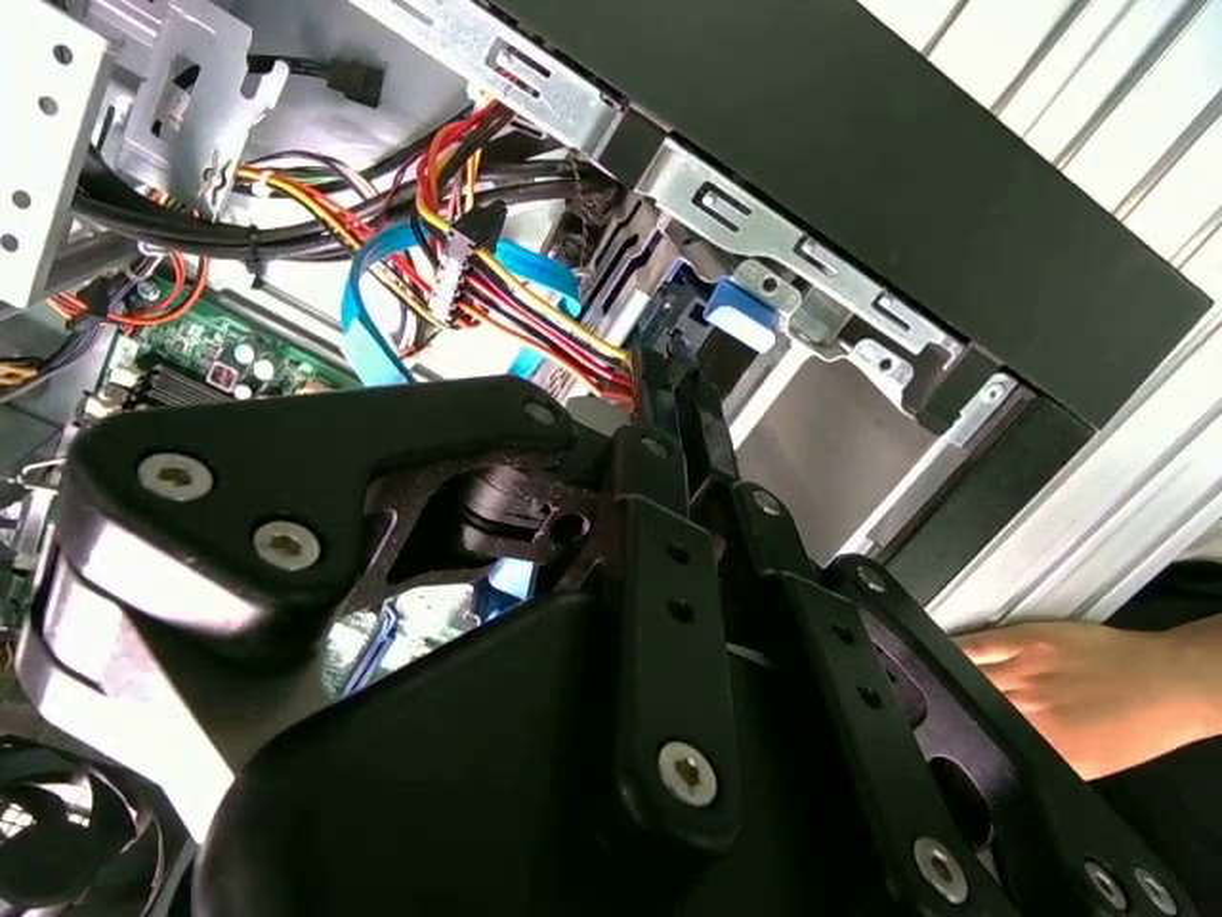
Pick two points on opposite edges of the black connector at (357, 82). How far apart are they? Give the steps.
Physical size ≈ 2.0 cm
Opposite edges: (327, 73), (380, 89)
Size in pixels = √((380 − 327)² + (89 − 73)²) = 55 px
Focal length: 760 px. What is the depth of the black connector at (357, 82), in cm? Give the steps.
Distance = focal length × physical size ÷ size in pixels = 760 × 2.0 ÷ 55 = 27.6 cm
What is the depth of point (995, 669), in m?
0.414
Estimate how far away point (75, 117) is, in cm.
14.3
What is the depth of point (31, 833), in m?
0.318
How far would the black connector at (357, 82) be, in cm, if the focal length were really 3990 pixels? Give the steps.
Distance = focal length × physical size ÷ size in pixels = 3990 × 2.0 ÷ 55 = 145.1 cm
